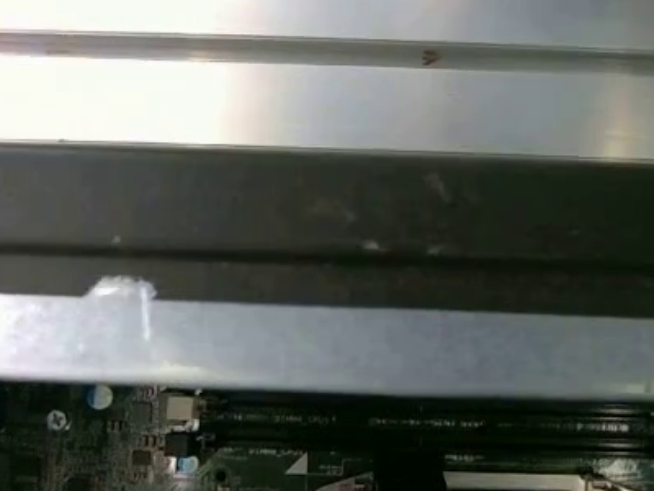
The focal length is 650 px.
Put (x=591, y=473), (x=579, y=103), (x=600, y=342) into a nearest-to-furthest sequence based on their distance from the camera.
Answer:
(x=600, y=342), (x=591, y=473), (x=579, y=103)

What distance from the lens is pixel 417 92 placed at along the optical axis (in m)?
0.229

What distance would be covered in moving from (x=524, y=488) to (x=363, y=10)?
168 millimetres

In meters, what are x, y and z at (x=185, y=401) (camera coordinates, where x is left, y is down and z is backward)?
(0.039, 0.043, -0.182)

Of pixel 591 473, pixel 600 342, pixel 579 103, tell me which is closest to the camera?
pixel 600 342

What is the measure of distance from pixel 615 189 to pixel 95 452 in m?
0.189

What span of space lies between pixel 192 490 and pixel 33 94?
146 mm

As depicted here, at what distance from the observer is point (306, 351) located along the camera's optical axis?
0.169 ft

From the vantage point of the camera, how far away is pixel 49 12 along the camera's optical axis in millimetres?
236

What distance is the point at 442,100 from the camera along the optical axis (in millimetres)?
228

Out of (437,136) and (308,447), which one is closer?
(308,447)

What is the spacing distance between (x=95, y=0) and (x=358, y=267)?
0.222 metres

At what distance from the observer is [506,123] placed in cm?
22.6

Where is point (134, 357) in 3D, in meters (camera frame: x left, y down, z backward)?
(0.015, 0.009, -0.052)

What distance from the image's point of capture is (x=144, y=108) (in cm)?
23.1

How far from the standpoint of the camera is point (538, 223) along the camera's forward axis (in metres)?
0.050

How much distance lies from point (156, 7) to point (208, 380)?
213 mm

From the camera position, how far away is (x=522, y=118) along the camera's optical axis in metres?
0.226

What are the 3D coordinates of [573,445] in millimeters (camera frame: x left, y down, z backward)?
(-74, 60, -191)

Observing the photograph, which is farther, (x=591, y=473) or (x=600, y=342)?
(x=591, y=473)

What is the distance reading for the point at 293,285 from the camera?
2.03 inches

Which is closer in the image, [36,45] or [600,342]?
[600,342]

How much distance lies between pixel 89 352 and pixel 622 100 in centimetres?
22.0
